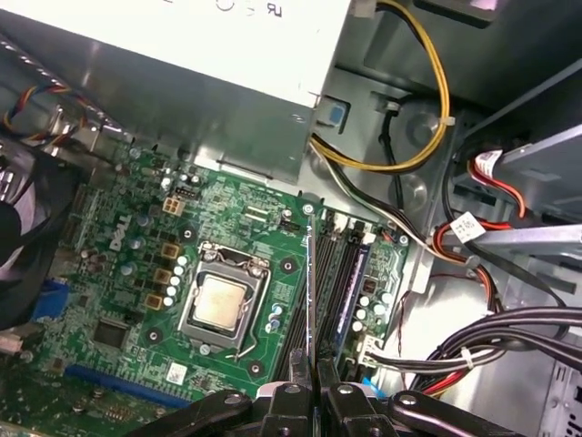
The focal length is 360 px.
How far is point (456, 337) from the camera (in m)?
0.211
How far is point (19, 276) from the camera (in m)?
0.193
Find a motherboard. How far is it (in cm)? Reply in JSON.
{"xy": [180, 270], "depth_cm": 24.8}
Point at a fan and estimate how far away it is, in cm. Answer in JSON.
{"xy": [39, 184], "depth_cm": 18.9}
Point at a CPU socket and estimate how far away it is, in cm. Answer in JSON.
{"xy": [227, 293], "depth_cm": 24.9}
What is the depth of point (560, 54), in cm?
19.1
